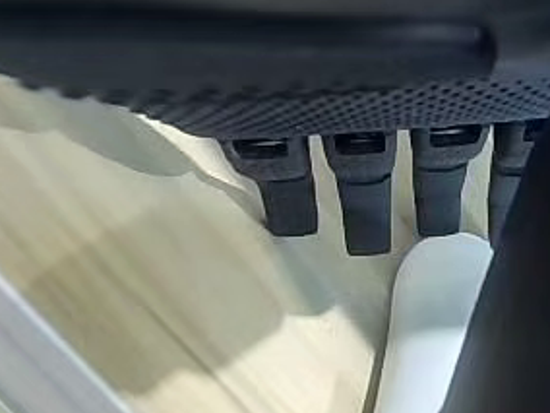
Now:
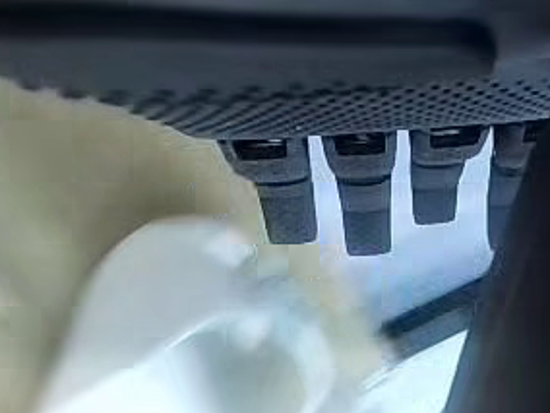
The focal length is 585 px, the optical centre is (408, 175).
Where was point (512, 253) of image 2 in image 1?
on the gripper
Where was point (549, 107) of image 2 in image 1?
on the gripper
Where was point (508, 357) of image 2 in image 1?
on the gripper
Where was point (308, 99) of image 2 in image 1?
on the gripper
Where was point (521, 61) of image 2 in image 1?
on the gripper
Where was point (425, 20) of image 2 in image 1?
on the gripper
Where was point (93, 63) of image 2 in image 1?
on the gripper
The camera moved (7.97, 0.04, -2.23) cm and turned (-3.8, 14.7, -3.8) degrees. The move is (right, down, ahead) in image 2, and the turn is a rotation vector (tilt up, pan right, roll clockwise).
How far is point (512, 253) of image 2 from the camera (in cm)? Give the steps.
Match in image 1: it moves with the camera, so can't triangulate
Depth ≈ 7.3 cm
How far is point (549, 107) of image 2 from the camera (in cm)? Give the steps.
Match in image 1: it moves with the camera, so can't triangulate
Depth ≈ 8.7 cm
